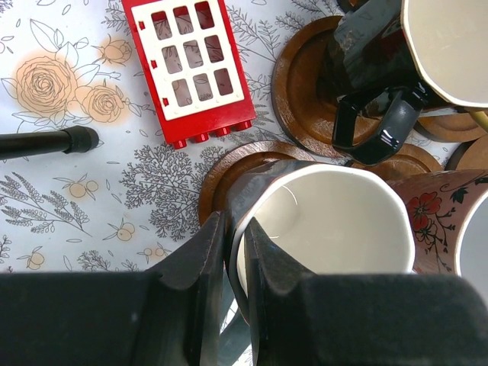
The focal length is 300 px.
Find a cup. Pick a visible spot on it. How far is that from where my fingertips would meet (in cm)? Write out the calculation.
Where the fingertips would meet: pixel (235, 222), depth ~ 14.9 cm
Cup: pixel (336, 217), depth ~ 17.3 cm
Ahead = object depth - fingertip depth = 17.3 - 14.9 = 2.4 cm
Right of the fingertips ~ 5.8 cm
Down from the fingertips ~ 0.0 cm
Total distance = sqrt(ahead**2 + right**2 + down**2) = sqrt(2.4**2 + 5.8**2 + 0.0**2) = 6.3 cm
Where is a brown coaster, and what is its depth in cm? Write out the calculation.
Position in the image: (248, 156)
Edge pixels: (199, 197), (292, 145)
Span in pixels = sqrt((292 - 199)**2 + (197 - 145)**2) = 107 px
Actual span ~ 8.2 cm
Depth = focal length * actual span / span in pixels = 300 * 8.2 / 107 = 23.0 cm
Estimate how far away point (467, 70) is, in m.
0.13
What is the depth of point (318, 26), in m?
0.23
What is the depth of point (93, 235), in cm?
22.7
